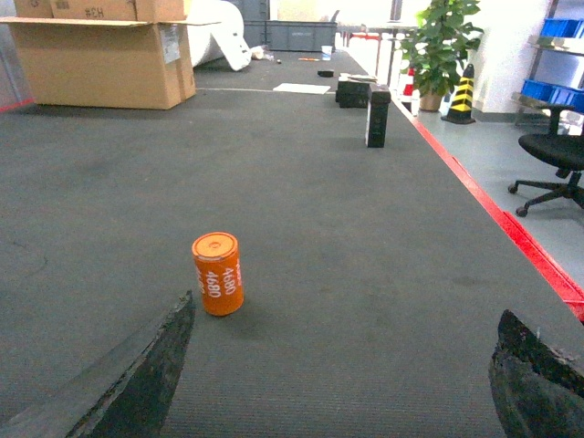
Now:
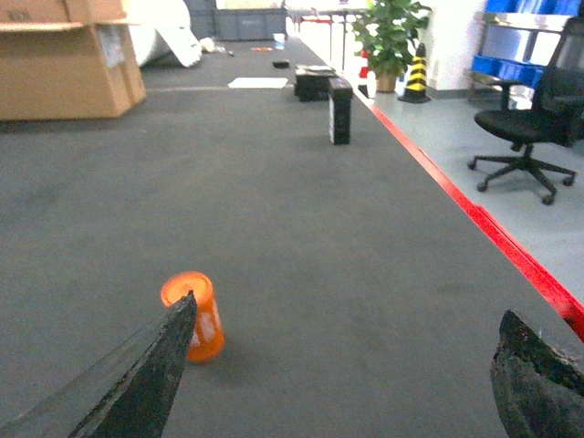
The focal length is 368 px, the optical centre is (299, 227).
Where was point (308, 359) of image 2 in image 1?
[319, 325]
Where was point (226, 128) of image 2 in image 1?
[267, 125]
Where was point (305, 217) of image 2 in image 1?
[332, 207]
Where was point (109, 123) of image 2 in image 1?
[161, 114]
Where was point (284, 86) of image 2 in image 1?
[326, 92]
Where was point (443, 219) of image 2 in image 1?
[467, 220]
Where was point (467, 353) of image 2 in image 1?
[475, 338]
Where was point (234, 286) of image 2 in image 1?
[258, 257]
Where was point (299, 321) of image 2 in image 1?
[315, 293]
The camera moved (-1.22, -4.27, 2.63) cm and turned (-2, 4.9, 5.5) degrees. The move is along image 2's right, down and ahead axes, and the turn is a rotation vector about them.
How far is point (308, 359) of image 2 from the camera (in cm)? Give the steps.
Same point in image 1: (319, 325)
Lens distortion: small
Corrected for the turn = (319, 325) rotated by (2, -4.9, -5.5) degrees = (296, 310)
Parallax in y = 310 − 359 = -49 px
Pixels from centre = 310 − 227 = 83 px
Depth = (focal length × move down − pixels from centre × move ahead) / parallax = (368 × (-4.27) − 83 × 2.63) / (-49) = (-1571.36 − 218.29) / (-49) = -1789.65 / (-49) = 36.5 cm
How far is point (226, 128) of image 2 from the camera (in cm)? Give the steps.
Same point in image 1: (267, 125)
Lens distortion: small
Corrected for the turn = (267, 125) rotated by (2, -4.9, -5.5) degrees = (224, 115)
Parallax in y = 115 − 128 = -13 px
Pixels from centre = 115 − 227 = -112 px
Depth = (focal length × move down − pixels from centre × move ahead) / parallax = (368 × (-4.27) − (-112) × 2.63) / (-13) = (-1571.36 − (-294.56)) / (-13) = -1276.8 / (-13) = 98.2 cm
